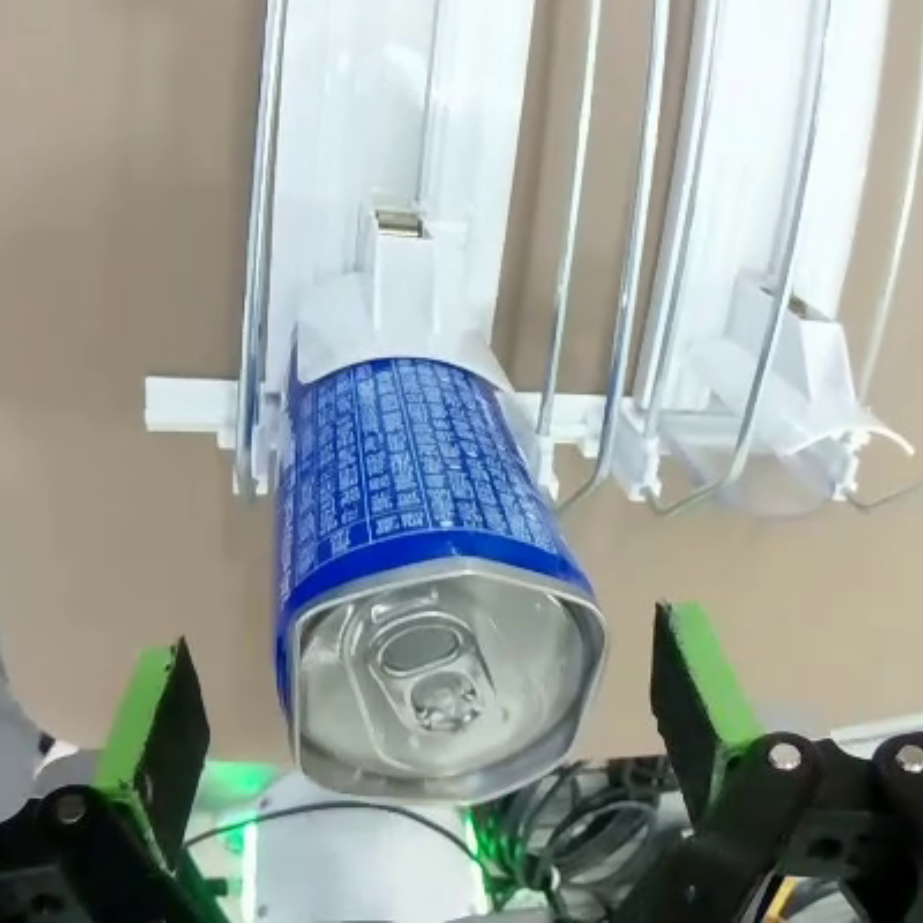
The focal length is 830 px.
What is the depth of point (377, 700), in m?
0.118
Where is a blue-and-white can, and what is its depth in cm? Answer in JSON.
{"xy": [425, 554], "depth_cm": 11.2}
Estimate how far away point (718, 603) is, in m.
0.305
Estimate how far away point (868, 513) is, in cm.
29.7
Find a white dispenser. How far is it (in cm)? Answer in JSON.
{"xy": [411, 93], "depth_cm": 21.1}
